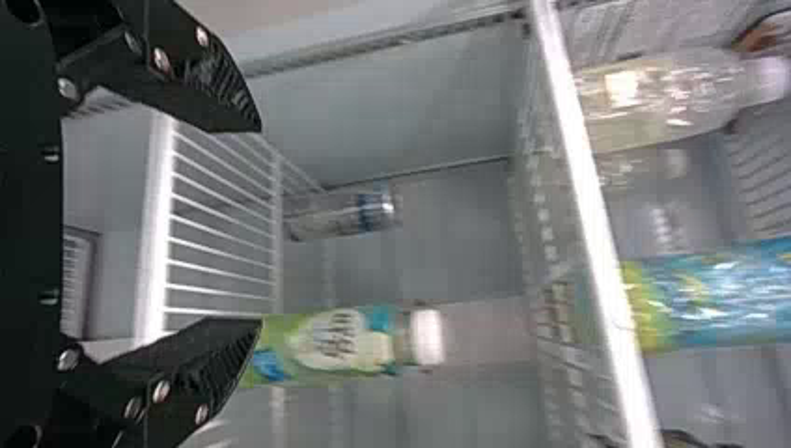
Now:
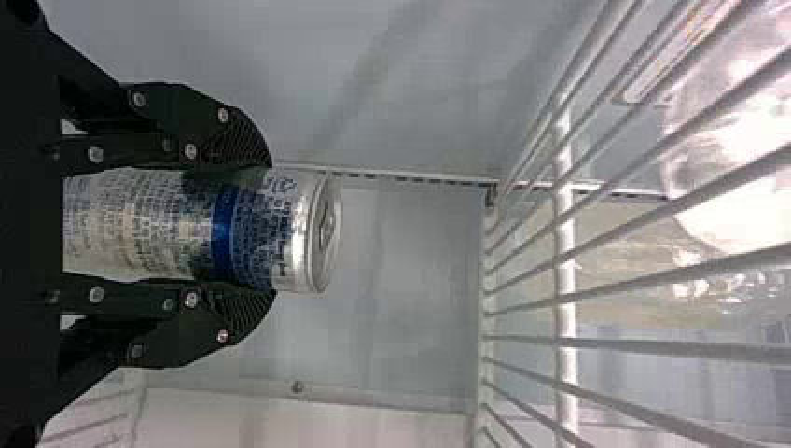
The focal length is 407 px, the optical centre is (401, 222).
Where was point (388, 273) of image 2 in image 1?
[458, 225]
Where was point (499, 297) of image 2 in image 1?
[526, 222]
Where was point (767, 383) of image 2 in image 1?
[716, 241]
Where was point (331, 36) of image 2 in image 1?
[410, 108]
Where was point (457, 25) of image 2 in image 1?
[464, 91]
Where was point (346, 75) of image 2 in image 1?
[417, 121]
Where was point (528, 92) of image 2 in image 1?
[507, 107]
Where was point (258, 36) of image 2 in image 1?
[377, 116]
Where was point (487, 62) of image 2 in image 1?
[482, 100]
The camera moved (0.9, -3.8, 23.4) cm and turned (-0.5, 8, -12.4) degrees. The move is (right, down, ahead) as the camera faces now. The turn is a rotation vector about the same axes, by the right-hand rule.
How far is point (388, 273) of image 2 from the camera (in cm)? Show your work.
In image 1: (458, 225)
Lens distortion: small
With the camera's turn undone = (458, 225) rotated by (0.5, -8, 12.4) degrees = (400, 227)
Disparity in y = 227 − 273 = -46 px
Pixels from centre = 227 − 222 = 5 px
Depth = (focal length × move down − pixels from centre × move ahead) / disparity = (407 × (-3.8) − 5 × 23.4) / (-46) = (-1546.6 − 117) / (-46) = -1663.6 / (-46) = 36.2 cm
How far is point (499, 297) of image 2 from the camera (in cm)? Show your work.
In image 1: (526, 222)
Lens distortion: small
With the camera's turn undone = (526, 222) rotated by (0.5, -8, 12.4) degrees = (464, 239)
Disparity in y = 239 − 297 = -58 px
Pixels from centre = 239 − 222 = 17 px
Depth = (focal length × move down − pixels from centre × move ahead) / disparity = (407 × (-3.8) − 17 × 23.4) / (-58) = (-1546.6 − 397.8) / (-58) = -1944.4 / (-58) = 33.5 cm
